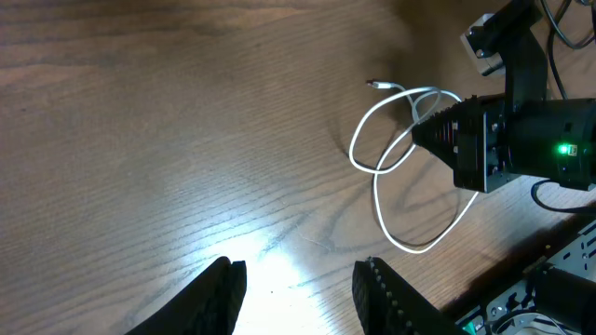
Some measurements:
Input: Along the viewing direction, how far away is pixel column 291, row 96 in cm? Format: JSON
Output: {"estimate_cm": 28.6}
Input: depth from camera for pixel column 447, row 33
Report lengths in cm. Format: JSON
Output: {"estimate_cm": 34.4}
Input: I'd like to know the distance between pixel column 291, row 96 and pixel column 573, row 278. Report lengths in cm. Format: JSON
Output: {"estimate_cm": 41.0}
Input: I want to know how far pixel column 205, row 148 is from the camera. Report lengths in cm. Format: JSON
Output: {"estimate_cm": 26.4}
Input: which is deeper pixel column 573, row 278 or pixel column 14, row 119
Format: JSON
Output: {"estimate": "pixel column 573, row 278"}
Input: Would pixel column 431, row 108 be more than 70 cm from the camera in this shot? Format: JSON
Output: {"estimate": false}
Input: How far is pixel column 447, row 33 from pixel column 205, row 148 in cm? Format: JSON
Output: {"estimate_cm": 29.7}
